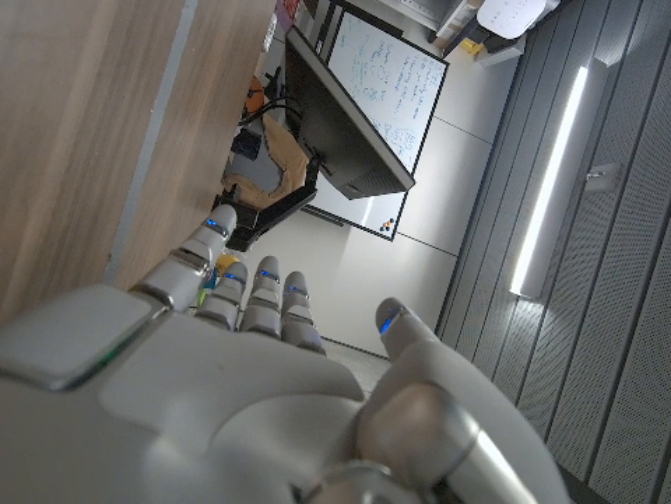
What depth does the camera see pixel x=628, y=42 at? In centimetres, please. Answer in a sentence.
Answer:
Pixel x=628, y=42 lies at roughly 176.5 cm from the camera.
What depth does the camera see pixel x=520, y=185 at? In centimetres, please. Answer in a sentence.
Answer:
Pixel x=520, y=185 lies at roughly 216.6 cm from the camera.
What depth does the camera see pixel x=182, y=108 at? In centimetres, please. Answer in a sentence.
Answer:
Pixel x=182, y=108 lies at roughly 25.9 cm from the camera.
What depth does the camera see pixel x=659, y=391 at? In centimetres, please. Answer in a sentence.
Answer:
Pixel x=659, y=391 lies at roughly 117.4 cm from the camera.
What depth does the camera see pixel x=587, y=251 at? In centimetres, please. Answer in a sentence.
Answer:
Pixel x=587, y=251 lies at roughly 159.4 cm from the camera.
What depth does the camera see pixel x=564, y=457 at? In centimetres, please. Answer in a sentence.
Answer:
Pixel x=564, y=457 lies at roughly 138.8 cm from the camera.
